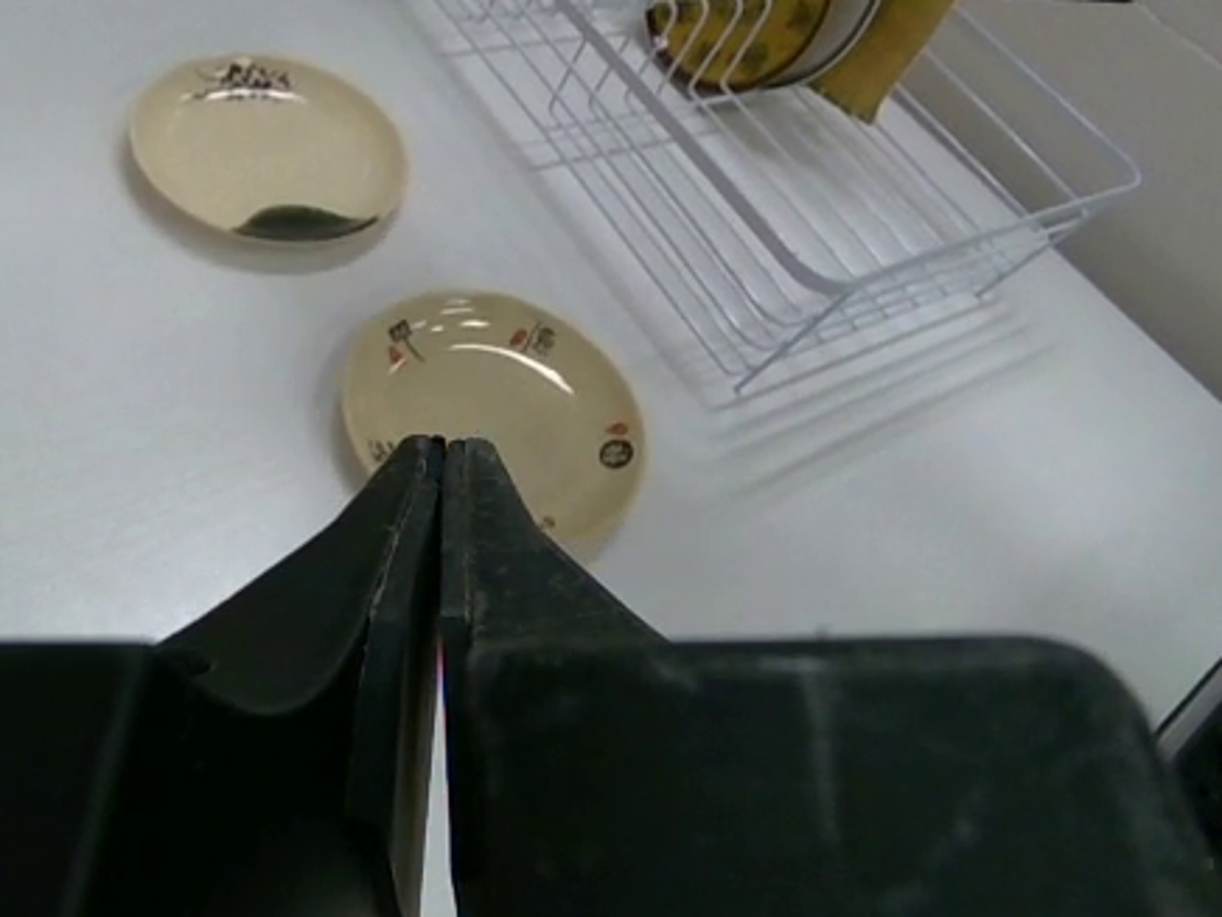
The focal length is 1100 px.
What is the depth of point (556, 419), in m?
0.55
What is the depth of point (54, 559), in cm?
43.2
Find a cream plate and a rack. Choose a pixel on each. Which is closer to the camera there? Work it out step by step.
Cream plate: pixel (267, 150), depth ≈ 61.4 cm
Rack: pixel (766, 166), depth ≈ 75.7 cm
Comparison: 61.4 < 75.7
Closer: cream plate
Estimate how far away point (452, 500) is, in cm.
11.4
